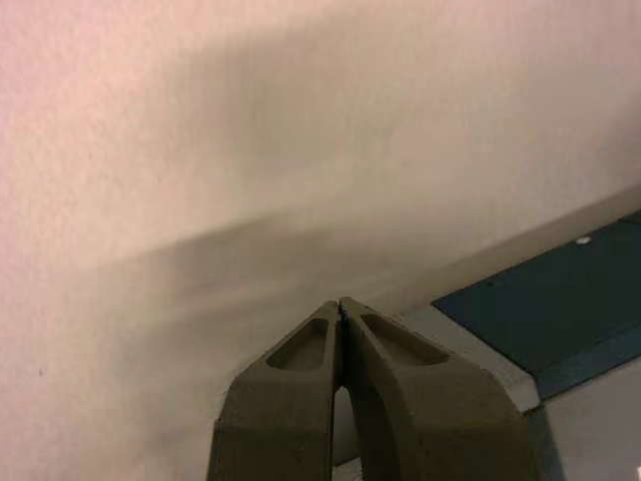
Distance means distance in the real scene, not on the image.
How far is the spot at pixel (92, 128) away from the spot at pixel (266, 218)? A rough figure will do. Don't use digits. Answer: Eight centimetres
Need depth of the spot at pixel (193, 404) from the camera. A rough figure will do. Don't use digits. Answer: Nineteen centimetres
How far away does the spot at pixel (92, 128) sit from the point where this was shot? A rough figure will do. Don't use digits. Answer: Eighteen centimetres
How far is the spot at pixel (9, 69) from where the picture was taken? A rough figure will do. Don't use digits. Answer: Seventeen centimetres
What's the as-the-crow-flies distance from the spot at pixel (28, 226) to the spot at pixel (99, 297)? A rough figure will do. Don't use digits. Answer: Four centimetres
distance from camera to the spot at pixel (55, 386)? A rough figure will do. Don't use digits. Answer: Nineteen centimetres
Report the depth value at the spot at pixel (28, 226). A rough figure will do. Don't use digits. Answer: Eighteen centimetres
